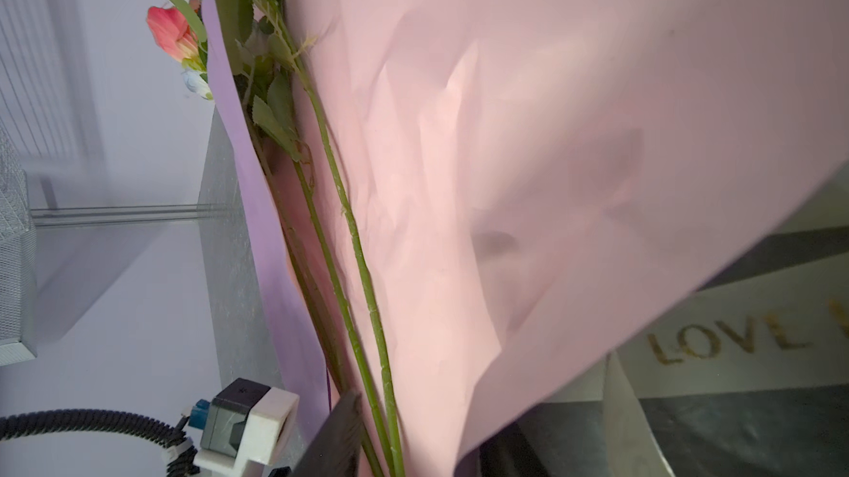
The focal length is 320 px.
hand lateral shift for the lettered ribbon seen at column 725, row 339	right 8.4 cm
